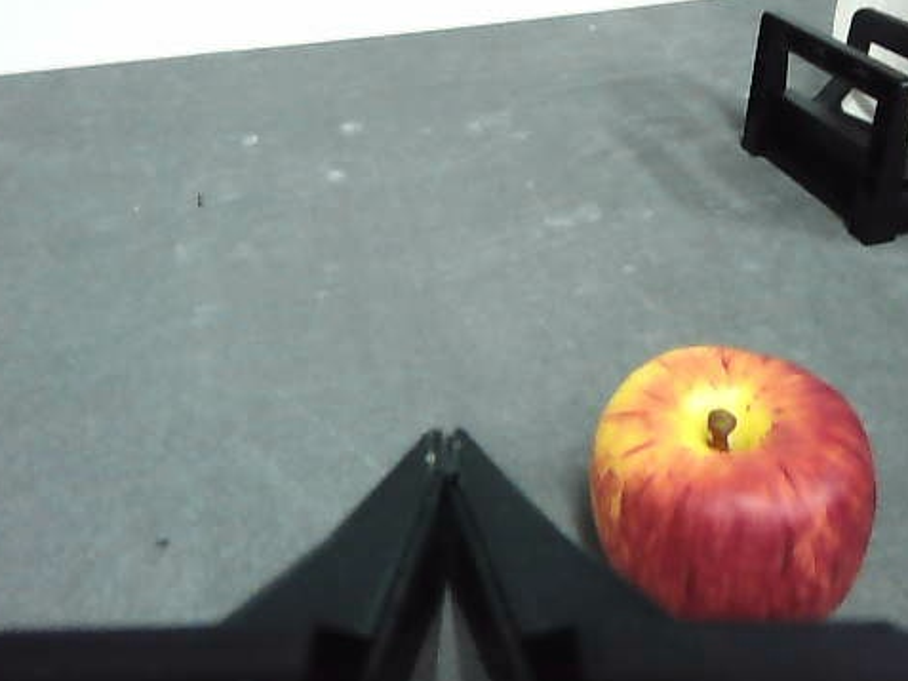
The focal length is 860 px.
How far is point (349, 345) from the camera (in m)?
0.35
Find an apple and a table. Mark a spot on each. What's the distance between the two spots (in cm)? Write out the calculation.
Apple: pixel (733, 484), depth ~ 20.4 cm
Table: pixel (204, 322), depth ~ 37.3 cm
Difference in the image plane ~ 17.4 cm
Depth difference = 37.3 - 20.4 = 16.9 cm
Total distance = sqrt(difference in the image plane**2 + depth difference**2) = sqrt(17.4**2 + 16.9**2) = 24.3 cm
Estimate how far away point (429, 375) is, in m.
0.34
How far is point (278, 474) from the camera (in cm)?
29.6
